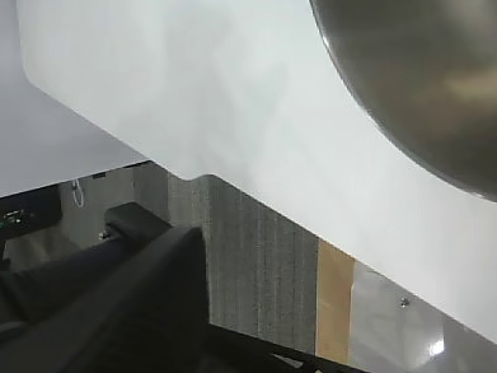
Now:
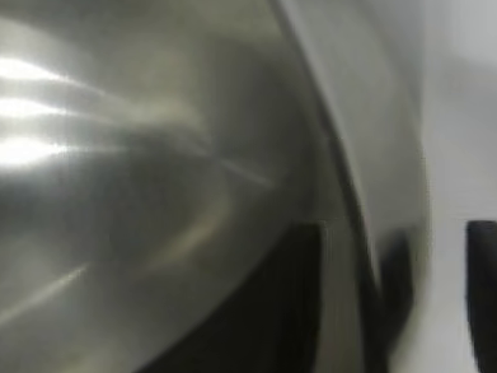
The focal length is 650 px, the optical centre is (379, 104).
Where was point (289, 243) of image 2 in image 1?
on the gripper
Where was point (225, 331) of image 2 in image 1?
on the gripper
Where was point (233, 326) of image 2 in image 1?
on the gripper
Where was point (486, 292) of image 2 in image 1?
on the gripper
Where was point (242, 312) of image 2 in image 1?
on the gripper
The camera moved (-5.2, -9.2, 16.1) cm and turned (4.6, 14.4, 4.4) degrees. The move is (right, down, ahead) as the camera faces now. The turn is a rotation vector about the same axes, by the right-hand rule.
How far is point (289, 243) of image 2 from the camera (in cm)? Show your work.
Same point in image 1: it moves with the camera, so can't triangulate
Depth by eye ≈ 10.7 cm
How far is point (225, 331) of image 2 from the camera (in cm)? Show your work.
Same point in image 1: it moves with the camera, so can't triangulate
Depth by eye ≈ 8.2 cm
